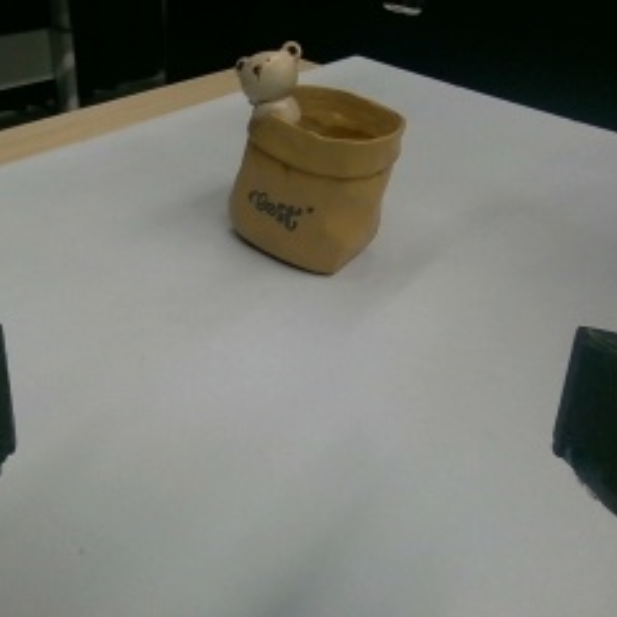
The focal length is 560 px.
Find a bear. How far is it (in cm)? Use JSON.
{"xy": [266, 70], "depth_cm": 26.3}
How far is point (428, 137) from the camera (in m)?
0.479
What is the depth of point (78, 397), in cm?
22.7
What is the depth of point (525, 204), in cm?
39.9
